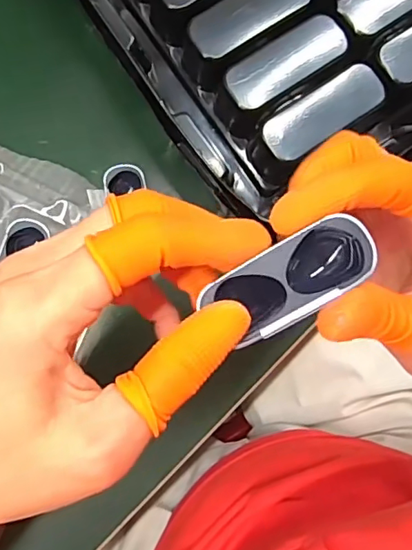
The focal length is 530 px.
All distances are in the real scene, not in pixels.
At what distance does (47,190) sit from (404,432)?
354 millimetres

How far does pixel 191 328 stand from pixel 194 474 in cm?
36.1

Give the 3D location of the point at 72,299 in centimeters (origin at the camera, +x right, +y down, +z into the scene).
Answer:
(-3.6, 0.6, 14.4)

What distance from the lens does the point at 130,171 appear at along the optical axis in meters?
0.299

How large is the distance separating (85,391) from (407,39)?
0.728ft

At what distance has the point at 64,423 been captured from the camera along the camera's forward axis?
6.03 inches

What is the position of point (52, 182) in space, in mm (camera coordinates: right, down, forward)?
(-85, -52, 290)

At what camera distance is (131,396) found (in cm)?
15.5

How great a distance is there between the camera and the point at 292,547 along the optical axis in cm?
28.0

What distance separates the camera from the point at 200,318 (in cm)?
16.2

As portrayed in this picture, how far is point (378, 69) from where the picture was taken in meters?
0.247

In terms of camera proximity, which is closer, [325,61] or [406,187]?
[406,187]

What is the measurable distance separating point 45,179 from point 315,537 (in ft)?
0.756

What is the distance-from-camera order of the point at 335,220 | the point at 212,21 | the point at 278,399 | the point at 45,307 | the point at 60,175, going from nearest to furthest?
the point at 45,307 → the point at 335,220 → the point at 212,21 → the point at 60,175 → the point at 278,399

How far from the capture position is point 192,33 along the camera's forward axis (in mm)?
241

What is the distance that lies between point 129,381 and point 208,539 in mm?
257

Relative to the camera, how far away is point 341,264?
0.563ft

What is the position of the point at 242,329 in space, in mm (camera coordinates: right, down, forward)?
(11, 16, 168)

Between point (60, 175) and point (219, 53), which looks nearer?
point (219, 53)

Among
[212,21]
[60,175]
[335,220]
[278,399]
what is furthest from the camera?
[278,399]

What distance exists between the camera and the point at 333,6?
9.66 inches

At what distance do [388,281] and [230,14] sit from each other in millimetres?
148

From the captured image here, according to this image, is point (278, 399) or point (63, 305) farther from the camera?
point (278, 399)
